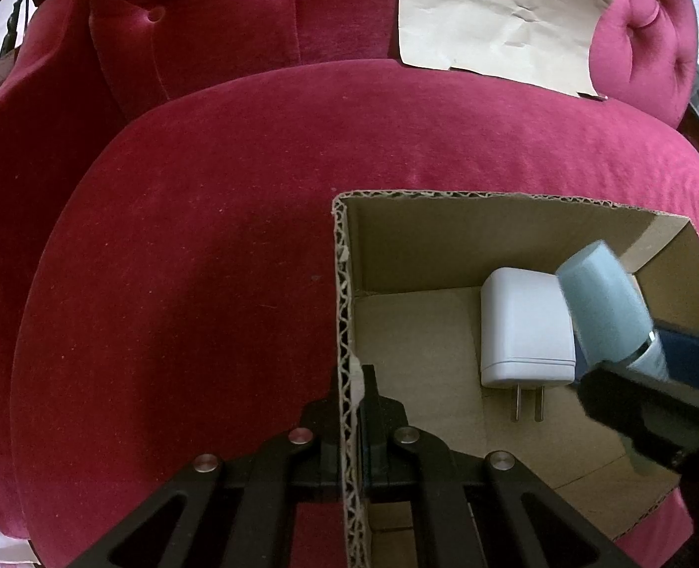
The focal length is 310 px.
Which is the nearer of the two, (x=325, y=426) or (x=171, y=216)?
(x=325, y=426)

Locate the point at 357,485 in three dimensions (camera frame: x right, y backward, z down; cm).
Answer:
(0.2, -5.7, 4.4)

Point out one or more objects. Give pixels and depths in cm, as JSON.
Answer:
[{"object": "white charger", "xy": [524, 330], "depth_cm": 10.8}, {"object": "red velvet armchair", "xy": [205, 250], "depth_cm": 16.5}]

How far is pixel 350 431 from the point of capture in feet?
0.213

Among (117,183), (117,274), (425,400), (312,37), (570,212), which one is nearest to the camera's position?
(570,212)

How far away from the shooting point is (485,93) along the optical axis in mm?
240

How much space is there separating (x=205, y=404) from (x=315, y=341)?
62 mm

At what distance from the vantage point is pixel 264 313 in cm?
14.5

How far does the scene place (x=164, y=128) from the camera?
0.248 m

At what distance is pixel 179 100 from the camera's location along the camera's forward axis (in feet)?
0.927

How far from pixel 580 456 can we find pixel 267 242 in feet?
0.677

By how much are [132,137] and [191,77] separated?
0.115m

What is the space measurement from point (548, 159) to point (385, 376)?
0.705ft

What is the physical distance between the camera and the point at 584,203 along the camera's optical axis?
0.088 m

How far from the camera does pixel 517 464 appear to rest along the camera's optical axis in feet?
0.193

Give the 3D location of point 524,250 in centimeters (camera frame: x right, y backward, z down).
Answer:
(7.5, -11.5, -1.5)

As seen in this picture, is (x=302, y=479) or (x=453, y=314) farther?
(x=453, y=314)

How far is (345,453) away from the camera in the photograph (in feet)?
0.204
